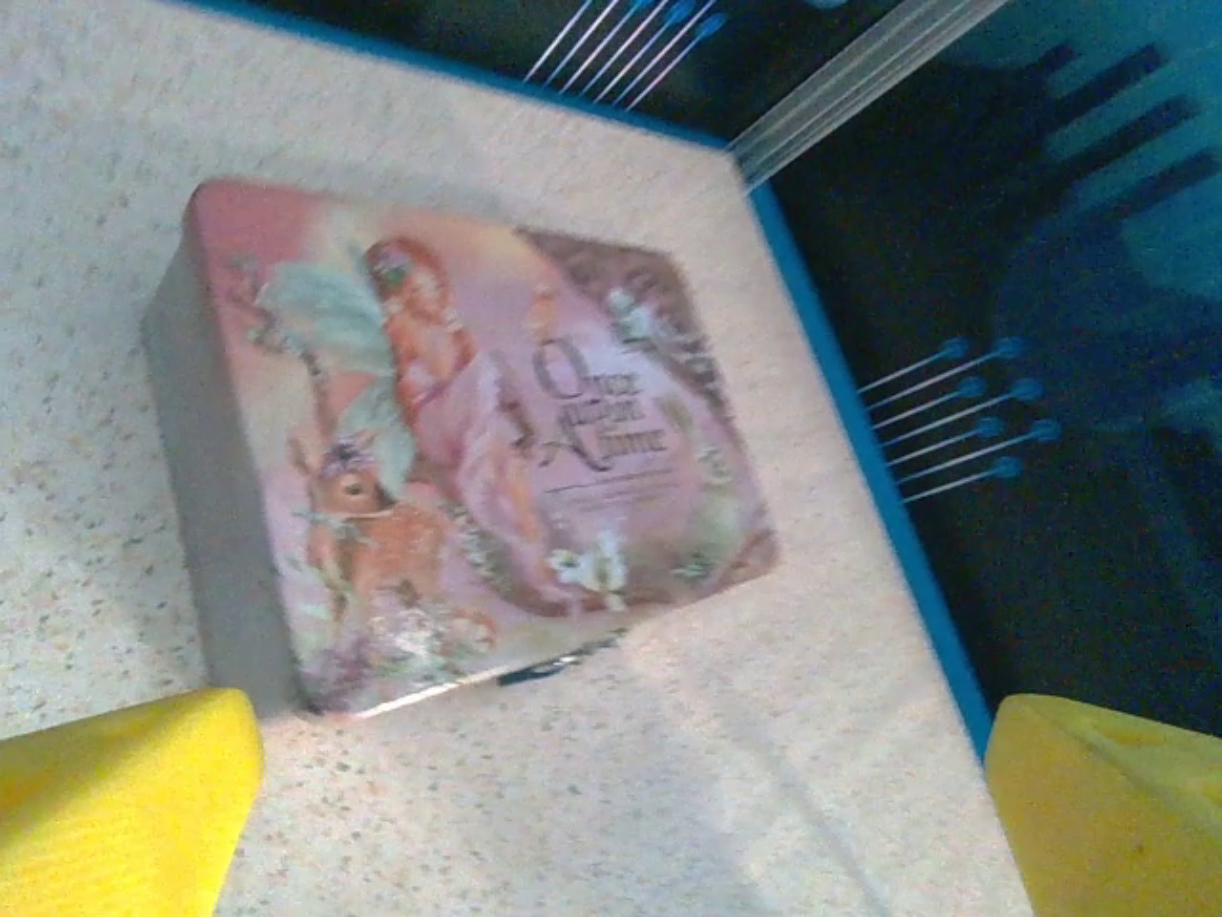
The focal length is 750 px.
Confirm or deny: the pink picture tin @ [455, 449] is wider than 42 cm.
No

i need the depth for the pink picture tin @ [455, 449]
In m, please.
0.265 m

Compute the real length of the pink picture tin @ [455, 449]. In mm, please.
250 mm

